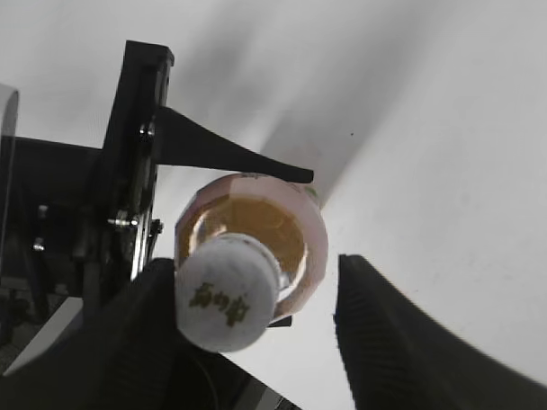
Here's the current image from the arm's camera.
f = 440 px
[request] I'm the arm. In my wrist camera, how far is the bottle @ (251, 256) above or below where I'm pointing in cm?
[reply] 1.0 cm up
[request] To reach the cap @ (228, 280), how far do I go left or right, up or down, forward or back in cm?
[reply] 0.8 cm left, 0.5 cm up, 0.3 cm back
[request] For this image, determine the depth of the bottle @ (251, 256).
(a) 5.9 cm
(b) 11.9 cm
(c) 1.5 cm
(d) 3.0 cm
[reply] (b) 11.9 cm
